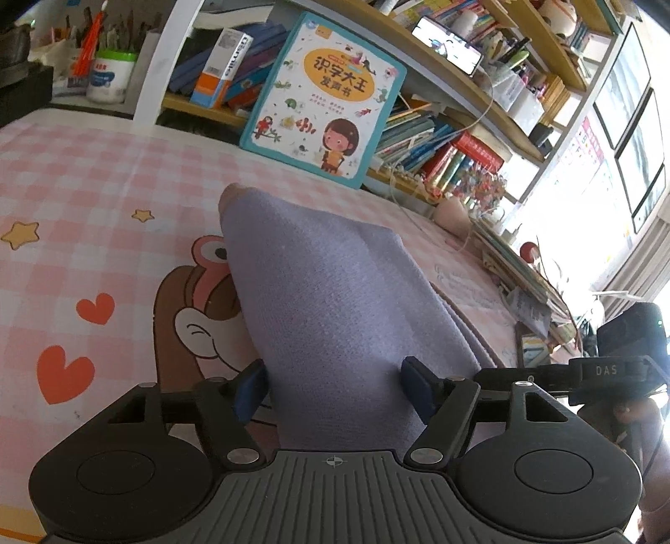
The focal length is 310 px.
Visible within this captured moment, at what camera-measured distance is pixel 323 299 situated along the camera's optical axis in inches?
5.70

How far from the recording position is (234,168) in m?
0.387

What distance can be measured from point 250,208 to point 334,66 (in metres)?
0.446

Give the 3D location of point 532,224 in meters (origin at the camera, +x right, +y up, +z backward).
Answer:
(0.588, 0.195, -0.789)

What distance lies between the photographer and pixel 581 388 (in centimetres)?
13.9

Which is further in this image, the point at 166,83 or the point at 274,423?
the point at 166,83

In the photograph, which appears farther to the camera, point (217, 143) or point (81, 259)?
point (217, 143)

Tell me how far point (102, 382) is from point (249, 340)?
9.4cm

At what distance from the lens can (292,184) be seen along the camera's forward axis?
1.433 ft

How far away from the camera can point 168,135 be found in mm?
378

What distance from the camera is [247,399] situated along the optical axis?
101 mm

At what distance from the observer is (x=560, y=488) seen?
4.1 cm

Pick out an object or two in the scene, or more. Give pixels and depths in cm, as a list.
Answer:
- bookshelf (481, 138): 69.3 cm
- pink checked table mat (84, 201): 19.3 cm

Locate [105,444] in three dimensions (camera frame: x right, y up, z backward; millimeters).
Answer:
(-55, -37, -53)

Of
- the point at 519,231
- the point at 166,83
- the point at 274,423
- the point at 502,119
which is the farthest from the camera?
the point at 519,231

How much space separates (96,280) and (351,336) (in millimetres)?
160

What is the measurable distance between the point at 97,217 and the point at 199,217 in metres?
0.095

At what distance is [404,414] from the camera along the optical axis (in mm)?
127
